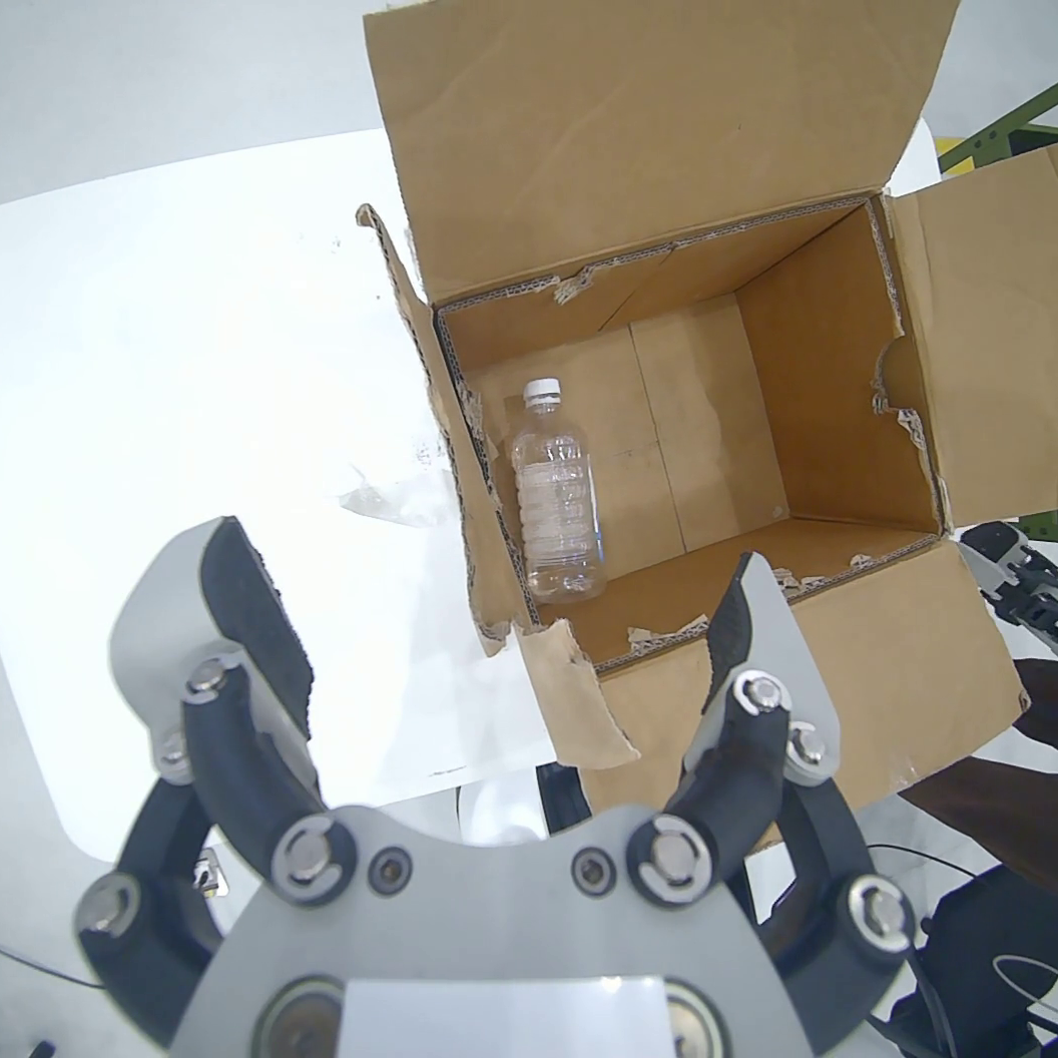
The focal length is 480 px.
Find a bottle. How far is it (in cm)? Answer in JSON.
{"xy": [560, 494], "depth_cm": 38.8}
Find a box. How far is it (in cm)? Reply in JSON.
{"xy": [635, 131], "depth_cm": 21.5}
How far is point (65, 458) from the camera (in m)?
0.387
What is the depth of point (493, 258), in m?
0.251
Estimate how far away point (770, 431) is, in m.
0.453
